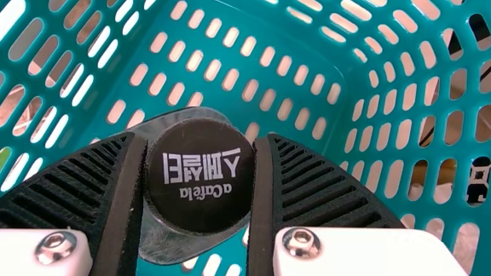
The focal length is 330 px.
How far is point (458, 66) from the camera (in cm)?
20.3
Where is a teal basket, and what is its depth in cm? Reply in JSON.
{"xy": [322, 29], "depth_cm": 29.5}
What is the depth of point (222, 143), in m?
0.117
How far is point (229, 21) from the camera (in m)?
0.313
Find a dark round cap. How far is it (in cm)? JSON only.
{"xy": [199, 162], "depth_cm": 11.4}
